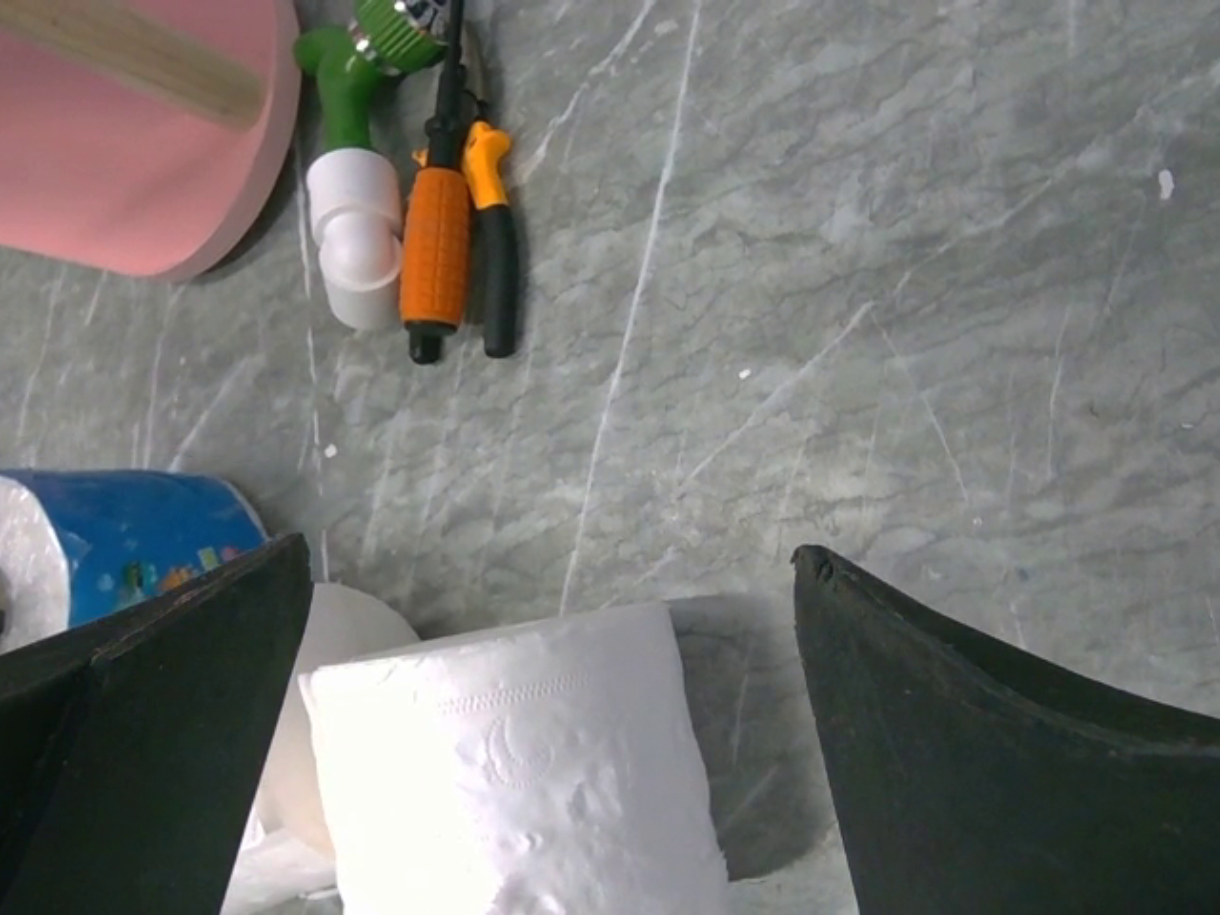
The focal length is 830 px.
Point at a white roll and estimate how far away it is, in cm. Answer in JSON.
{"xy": [513, 782], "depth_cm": 20.8}
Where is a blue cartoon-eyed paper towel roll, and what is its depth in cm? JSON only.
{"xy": [65, 544], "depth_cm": 31.4}
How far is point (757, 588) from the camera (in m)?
0.28
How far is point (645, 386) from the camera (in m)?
0.31
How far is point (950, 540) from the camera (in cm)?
25.1
